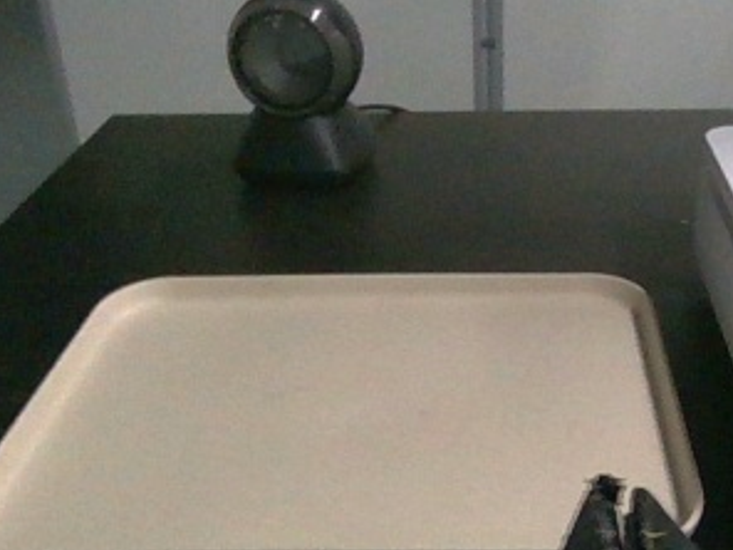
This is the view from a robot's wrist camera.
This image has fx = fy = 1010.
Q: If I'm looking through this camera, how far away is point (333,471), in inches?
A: Close to 17.3 inches.
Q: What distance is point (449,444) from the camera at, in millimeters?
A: Estimated at 446 millimeters.
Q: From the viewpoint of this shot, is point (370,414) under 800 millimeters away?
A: Yes.
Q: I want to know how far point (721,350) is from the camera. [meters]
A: Estimated at 0.492 meters.
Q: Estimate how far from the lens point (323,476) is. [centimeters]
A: Close to 43.8 centimeters.
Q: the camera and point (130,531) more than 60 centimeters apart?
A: No.
